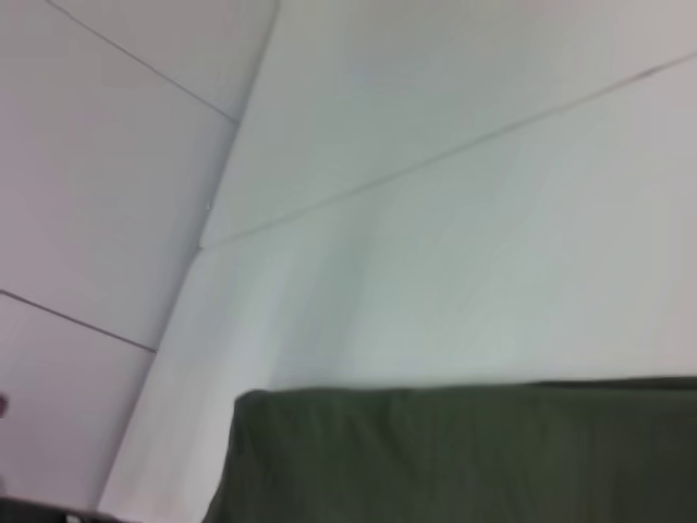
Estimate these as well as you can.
the shirt located at (468, 459) distance from viewpoint: 0.41m.
shallower of point (15, 478) and point (499, 99): Point (499, 99).
point (600, 90) camera range: 0.47m.
point (294, 81) z-depth: 0.99m.
point (335, 438) vs point (227, 100) closest: Point (335, 438).
range the shirt located at (468, 459) to point (294, 81): 0.72m.
